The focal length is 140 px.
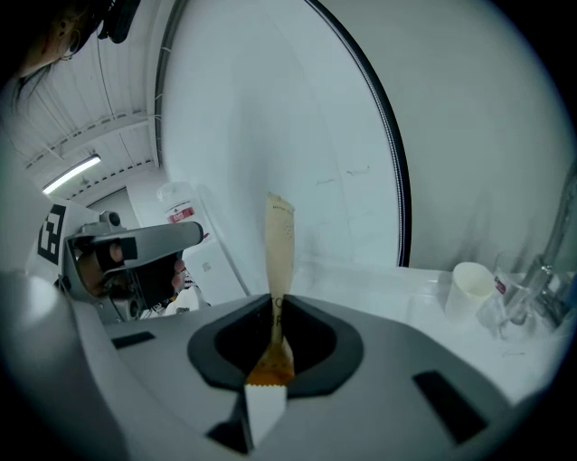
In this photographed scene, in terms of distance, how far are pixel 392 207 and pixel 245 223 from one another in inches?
20.92

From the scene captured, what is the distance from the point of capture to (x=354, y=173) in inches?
8.66

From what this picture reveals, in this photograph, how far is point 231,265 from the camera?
977 millimetres

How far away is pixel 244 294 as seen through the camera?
3.372ft

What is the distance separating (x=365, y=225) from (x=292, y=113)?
0.276 metres

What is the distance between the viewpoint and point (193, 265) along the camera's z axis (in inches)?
30.94

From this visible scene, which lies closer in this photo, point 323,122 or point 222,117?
point 323,122

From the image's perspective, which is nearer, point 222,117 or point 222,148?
point 222,117

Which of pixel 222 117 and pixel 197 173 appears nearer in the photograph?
pixel 222 117

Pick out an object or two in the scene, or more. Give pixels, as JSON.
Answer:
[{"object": "tube", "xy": [279, 248]}]

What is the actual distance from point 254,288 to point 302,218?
0.783m

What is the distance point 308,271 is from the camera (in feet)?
1.232

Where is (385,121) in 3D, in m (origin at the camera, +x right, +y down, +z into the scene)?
(0.150, -0.166, 0.151)

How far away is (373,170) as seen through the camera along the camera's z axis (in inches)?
7.71

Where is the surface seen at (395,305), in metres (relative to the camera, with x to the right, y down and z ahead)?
(0.210, 0.146, 0.210)

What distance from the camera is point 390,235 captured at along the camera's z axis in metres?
0.220

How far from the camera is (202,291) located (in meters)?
0.828

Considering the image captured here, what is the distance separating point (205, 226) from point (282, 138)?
2.928 feet
